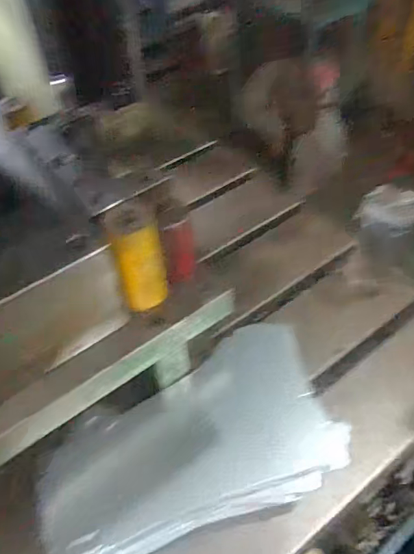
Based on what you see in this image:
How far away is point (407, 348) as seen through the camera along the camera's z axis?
0.646m

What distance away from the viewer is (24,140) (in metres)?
0.533

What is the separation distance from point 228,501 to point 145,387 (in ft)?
0.536

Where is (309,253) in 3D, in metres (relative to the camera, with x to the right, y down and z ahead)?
(0.182, -0.041, 0.788)

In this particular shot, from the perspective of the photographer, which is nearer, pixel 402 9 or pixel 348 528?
pixel 348 528

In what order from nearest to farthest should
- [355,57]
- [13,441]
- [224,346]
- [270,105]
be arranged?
[13,441]
[224,346]
[270,105]
[355,57]

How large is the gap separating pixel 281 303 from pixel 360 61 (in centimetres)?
224.4

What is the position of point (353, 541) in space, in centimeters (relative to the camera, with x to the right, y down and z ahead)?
(24.8, 44.7, 74.9)

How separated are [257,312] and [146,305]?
303 mm

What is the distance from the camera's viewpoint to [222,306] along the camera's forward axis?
20.94 inches

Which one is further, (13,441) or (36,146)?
(36,146)

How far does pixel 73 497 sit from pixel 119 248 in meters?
0.299

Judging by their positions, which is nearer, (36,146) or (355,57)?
(36,146)

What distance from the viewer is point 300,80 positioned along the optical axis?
155.1cm

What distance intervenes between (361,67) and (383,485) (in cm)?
236.1

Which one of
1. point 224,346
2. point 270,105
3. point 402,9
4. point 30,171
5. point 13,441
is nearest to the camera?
point 13,441

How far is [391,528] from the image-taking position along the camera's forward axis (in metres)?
0.770

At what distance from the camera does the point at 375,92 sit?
259.4 centimetres

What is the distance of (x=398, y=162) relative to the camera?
2.467 m

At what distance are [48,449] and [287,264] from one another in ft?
1.593

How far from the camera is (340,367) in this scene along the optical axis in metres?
0.667

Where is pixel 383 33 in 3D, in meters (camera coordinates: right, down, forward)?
(0.901, -1.246, 2.284)

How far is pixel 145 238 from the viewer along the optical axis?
1.402 ft
